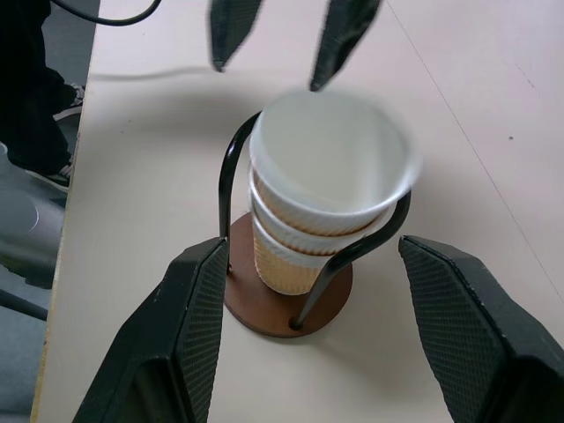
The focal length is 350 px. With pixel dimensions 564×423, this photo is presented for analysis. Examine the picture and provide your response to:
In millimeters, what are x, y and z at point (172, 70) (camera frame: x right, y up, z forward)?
(-113, 151, 371)

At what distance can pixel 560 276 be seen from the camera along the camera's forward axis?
312mm

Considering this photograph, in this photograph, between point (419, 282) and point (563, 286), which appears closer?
point (419, 282)

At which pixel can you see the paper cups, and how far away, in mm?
(322, 206), 134 mm

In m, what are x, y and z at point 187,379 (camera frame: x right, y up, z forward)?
(-0.016, -0.030, 0.061)

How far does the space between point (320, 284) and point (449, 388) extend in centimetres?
9.0

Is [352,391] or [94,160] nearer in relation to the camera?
[352,391]

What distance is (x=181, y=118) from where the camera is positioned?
34.0 cm

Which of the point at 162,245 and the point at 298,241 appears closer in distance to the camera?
the point at 298,241

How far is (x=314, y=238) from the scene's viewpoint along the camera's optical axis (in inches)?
5.86

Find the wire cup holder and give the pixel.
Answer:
(286, 305)

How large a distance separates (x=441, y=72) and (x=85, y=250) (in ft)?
1.489

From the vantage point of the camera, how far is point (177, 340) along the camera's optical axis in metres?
0.060

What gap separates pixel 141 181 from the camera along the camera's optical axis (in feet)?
0.981

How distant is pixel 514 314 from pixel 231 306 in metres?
0.204

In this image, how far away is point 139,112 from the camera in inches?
13.26

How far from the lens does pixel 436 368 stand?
7.8cm

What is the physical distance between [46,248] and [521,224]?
516 millimetres

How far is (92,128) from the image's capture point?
1.047 feet
